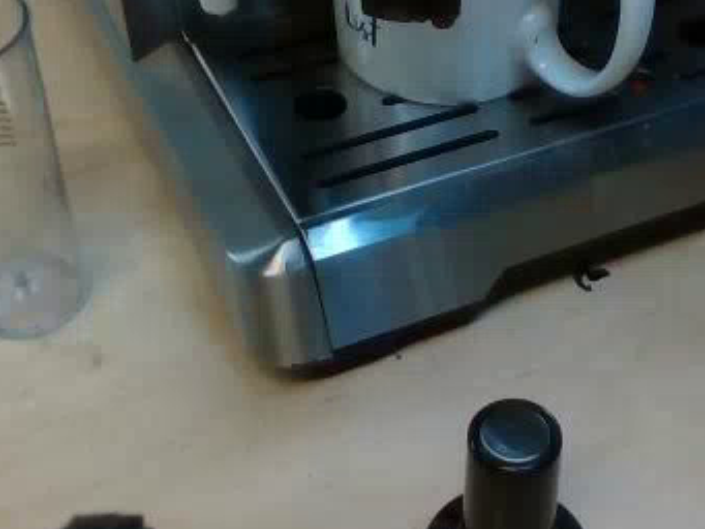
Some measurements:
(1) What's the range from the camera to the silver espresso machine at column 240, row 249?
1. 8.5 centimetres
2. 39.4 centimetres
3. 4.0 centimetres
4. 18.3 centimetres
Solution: 2.
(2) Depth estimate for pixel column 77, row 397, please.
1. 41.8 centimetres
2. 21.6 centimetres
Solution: 1.
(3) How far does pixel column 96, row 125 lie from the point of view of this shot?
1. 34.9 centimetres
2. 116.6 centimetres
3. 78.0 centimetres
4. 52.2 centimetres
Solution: 4.
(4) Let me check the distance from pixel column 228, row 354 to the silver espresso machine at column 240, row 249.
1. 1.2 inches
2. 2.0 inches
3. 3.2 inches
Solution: 2.
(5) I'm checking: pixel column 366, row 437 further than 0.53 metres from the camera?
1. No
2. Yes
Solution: 1.
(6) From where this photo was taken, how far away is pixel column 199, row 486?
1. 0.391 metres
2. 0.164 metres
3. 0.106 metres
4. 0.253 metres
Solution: 1.
